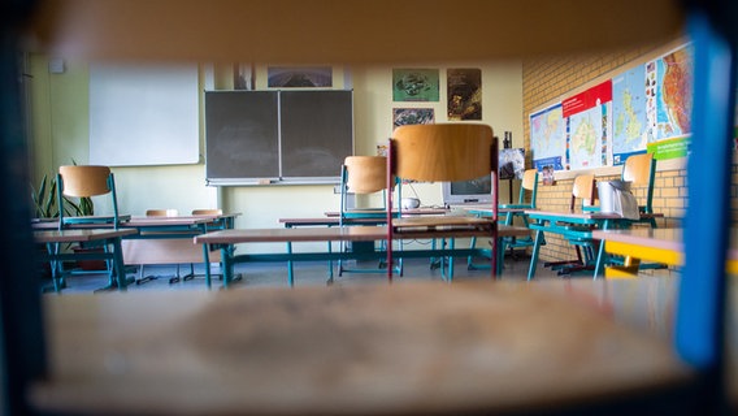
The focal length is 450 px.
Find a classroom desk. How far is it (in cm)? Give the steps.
Position in the image: (330, 235)
Edge pixels: (198, 243), (528, 230)
Size in the image = √((528 - 198)² + (243 - 230)²) = 330 px
True size ≈ 128.0 cm
Depth = focal length · true size / size in the image = 450 · 128.0 / 330 = 174.5 cm
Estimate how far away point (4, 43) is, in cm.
72.2
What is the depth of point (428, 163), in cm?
180.5
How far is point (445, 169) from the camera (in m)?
1.790
